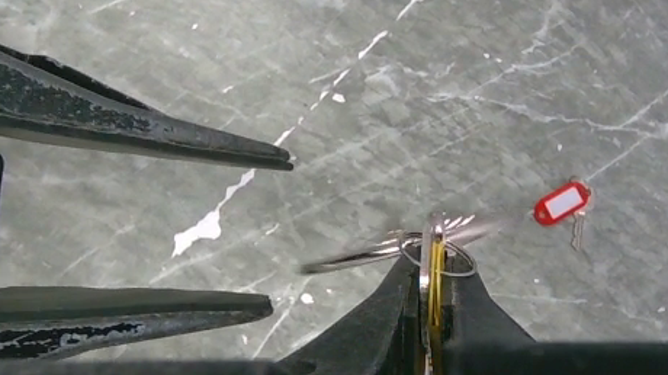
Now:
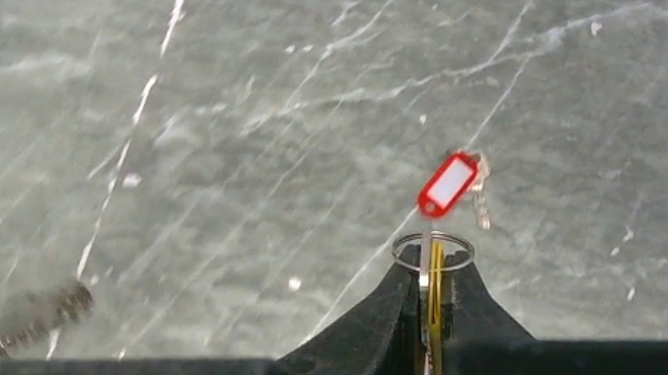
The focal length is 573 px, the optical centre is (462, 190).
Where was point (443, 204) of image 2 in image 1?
[552, 216]
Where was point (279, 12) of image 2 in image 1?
[489, 26]
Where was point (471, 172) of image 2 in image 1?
[581, 201]
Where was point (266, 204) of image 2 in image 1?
[427, 159]
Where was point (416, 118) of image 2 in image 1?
[555, 144]
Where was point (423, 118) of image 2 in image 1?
[560, 147]
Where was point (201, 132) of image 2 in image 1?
[401, 86]
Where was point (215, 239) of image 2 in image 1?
[380, 168]
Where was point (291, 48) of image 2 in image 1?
[487, 55]
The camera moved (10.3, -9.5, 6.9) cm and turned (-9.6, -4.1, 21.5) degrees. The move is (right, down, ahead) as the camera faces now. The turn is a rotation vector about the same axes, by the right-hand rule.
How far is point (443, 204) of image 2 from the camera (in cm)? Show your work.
Same point in image 1: (552, 216)
Lens distortion: small
With the camera's turn undone = (552, 216) rotated by (9.6, 4.1, -21.5) degrees = (580, 78)
Shift in x = 580 - 443 = 137 px
Pixels from centre = 580 - 462 = 118 px
Depth = (focal length * move right - pixels from centre * move ahead) / shift = (573 * 10.3 - 118 * 6.9) / 137 = (5901.9 - 814.2) / 137 = 5087.7 / 137 = 37.1 cm
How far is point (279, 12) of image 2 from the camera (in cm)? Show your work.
Same point in image 1: (489, 26)
Lens distortion: small
With the camera's turn undone = (489, 26) rotated by (9.6, 4.1, -21.5) degrees = (447, -89)
Shift in x = 447 - 279 = 168 px
Pixels from centre = 447 - 462 = -15 px
Depth = (focal length * move right - pixels from centre * move ahead) / shift = (573 * 10.3 - (-15) * 6.9) / 168 = (5901.9 - (-103.5)) / 168 = 6005.4 / 168 = 35.7 cm
